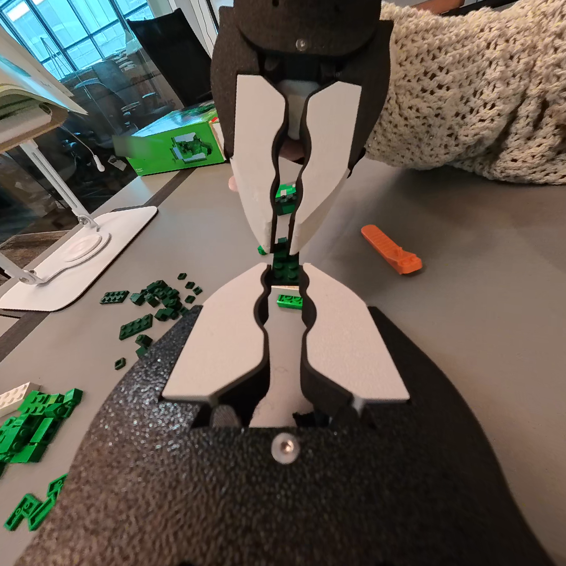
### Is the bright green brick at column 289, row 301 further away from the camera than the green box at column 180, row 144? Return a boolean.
False

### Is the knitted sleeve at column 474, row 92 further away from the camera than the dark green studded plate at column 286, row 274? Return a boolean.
True

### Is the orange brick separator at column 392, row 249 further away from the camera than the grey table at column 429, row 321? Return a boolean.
True

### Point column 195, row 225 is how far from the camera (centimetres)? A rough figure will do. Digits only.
35

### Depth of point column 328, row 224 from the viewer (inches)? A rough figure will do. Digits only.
10

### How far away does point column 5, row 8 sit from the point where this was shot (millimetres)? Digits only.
3726

